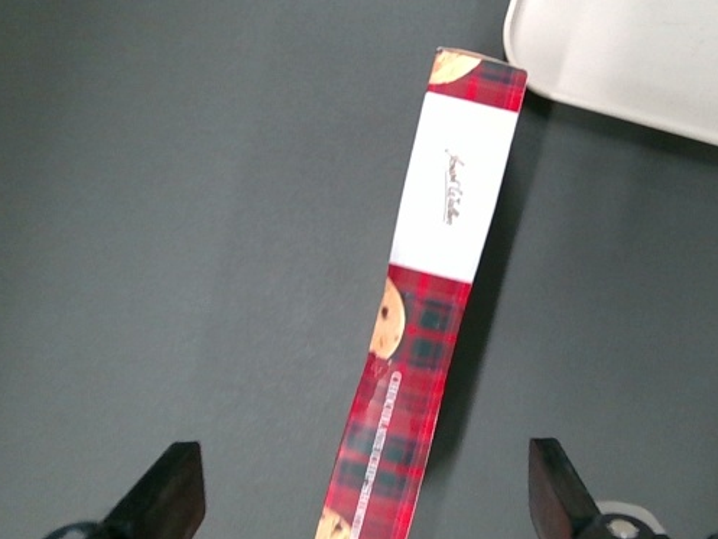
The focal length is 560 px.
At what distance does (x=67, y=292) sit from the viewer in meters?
0.354

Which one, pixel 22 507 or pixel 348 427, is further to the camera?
pixel 22 507

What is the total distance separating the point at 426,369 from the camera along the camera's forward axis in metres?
0.234

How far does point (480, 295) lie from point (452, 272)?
90 mm

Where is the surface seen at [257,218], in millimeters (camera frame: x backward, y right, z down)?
(-331, -58, -29)

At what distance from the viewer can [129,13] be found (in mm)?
333

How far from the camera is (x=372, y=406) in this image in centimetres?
24.0

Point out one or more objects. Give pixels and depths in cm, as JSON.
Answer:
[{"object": "tray", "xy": [688, 23], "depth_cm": 28.0}, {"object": "box", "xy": [424, 314], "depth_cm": 23.2}]

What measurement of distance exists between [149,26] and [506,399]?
11.74 inches

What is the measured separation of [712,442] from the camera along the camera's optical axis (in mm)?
299

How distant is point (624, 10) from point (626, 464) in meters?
0.250

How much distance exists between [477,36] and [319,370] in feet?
0.687

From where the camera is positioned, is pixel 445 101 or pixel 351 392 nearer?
pixel 445 101

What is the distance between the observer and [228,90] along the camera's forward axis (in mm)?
327

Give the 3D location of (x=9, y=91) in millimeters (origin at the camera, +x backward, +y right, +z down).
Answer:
(-349, -208, -106)

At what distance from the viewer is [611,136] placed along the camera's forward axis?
0.969ft

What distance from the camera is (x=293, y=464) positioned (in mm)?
340

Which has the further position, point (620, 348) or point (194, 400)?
point (194, 400)
